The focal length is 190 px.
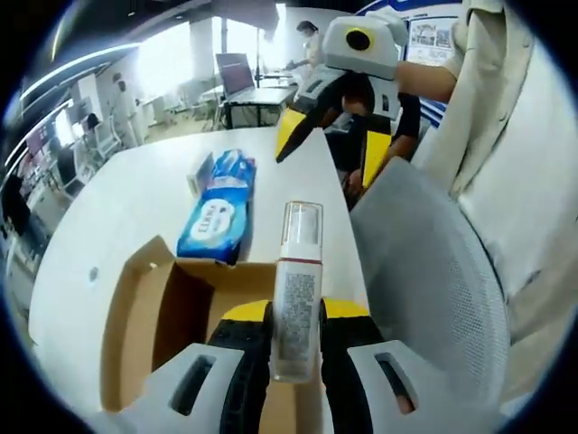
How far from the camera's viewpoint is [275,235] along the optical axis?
1.148 ft

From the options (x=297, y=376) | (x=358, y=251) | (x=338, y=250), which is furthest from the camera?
(x=358, y=251)

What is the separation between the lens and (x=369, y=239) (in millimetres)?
339

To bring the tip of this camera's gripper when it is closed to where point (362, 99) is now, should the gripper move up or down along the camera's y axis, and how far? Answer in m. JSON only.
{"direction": "up", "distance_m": 0.172}

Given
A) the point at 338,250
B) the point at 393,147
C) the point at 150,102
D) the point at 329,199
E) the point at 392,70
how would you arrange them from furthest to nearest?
the point at 150,102
the point at 393,147
the point at 329,199
the point at 338,250
the point at 392,70

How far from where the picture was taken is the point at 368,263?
328mm

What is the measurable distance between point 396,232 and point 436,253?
84 millimetres

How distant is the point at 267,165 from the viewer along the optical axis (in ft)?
1.70

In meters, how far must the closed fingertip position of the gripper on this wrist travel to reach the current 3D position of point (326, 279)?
0.18

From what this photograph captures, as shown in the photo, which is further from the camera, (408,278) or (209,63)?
(209,63)

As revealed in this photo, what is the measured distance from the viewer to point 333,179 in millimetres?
475

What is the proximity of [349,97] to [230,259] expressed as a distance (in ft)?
0.92

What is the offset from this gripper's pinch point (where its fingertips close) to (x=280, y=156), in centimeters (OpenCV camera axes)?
(-1.0, -9.9, 3.0)

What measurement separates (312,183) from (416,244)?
28.7 centimetres

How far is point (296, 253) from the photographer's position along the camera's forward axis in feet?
0.37

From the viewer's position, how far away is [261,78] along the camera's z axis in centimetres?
145.4

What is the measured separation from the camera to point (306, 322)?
0.09 m

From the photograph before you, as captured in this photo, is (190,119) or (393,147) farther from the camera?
(190,119)

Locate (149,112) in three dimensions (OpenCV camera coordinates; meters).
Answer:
(-3.408, -2.383, 2.967)

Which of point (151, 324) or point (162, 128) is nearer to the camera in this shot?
point (151, 324)

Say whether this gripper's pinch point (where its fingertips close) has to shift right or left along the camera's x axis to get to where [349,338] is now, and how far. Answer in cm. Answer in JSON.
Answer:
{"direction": "right", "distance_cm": 2.5}

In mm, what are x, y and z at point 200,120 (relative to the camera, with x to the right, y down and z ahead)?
(-1304, -1294, 2158)

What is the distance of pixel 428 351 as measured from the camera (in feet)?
0.50

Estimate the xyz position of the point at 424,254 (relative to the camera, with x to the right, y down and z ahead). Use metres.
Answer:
(0.188, 0.058, 0.231)

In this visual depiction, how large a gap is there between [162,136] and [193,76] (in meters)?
1.83

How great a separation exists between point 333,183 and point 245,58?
2.999 feet
